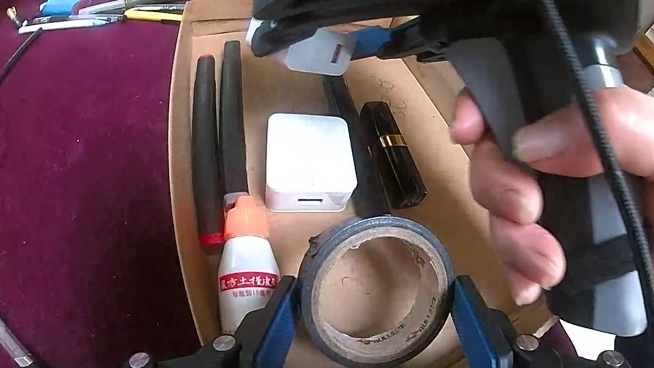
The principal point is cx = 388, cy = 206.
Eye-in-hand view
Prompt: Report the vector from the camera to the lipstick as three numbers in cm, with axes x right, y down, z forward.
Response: (1.3, -2.9, 18.4)

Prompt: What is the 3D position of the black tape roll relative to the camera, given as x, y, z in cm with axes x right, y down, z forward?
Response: (0.1, 4.7, 15.4)

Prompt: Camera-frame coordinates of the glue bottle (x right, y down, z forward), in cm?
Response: (-5.1, 2.5, 11.6)

